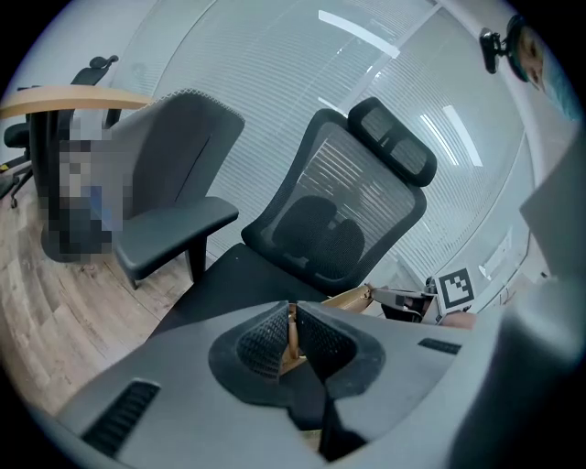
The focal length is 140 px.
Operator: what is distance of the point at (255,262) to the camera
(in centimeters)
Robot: roughly 46.3 cm
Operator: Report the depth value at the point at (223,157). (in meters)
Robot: roughly 0.420 m
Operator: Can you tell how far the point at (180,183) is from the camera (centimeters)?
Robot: roughly 32.3 cm
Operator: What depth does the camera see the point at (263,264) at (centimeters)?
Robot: roughly 48.2 cm
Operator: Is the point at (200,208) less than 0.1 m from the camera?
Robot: no
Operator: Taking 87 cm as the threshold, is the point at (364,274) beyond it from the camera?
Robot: no
